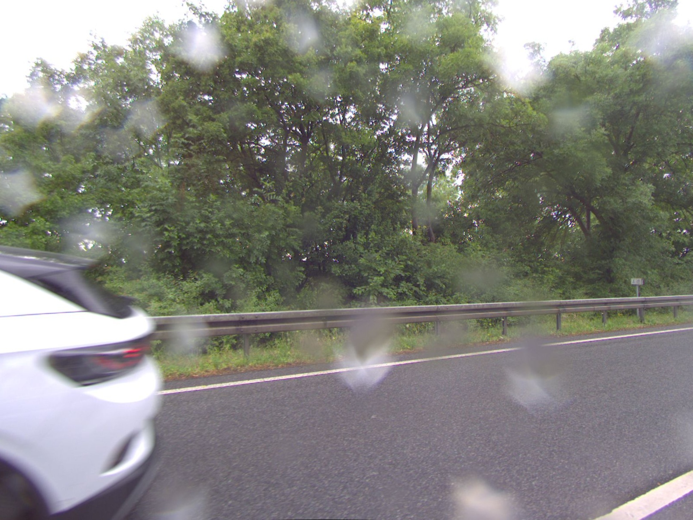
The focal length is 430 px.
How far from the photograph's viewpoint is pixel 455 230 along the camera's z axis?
15908 mm

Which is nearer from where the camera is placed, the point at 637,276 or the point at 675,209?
the point at 637,276

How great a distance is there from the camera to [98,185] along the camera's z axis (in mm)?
11085

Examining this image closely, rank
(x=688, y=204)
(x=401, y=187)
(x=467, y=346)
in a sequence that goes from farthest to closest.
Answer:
(x=688, y=204) > (x=401, y=187) > (x=467, y=346)

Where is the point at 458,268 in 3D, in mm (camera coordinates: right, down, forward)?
(3020, 220, 11664)

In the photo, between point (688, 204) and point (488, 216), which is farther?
point (688, 204)

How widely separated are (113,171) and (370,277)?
6779 millimetres

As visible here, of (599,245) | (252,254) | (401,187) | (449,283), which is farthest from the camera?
(599,245)

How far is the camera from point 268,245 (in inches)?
375

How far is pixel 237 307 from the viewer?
2.24 meters

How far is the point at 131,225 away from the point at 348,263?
5.11m

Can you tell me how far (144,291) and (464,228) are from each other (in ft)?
49.8

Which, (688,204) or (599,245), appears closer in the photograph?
(599,245)

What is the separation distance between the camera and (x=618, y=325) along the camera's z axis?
11.1m

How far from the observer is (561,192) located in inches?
743

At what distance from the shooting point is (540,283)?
44.9 feet

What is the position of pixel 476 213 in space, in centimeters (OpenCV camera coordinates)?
(480, -164, 1606)

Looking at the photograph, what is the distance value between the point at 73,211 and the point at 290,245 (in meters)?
4.85

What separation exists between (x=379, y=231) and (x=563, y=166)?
6444mm

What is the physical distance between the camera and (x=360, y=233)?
12.0 meters

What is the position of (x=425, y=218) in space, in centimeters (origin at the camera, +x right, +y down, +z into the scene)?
(265, -135, 1456)

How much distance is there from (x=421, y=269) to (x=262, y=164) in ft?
16.6

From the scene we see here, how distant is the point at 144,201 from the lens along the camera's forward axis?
8.69 metres
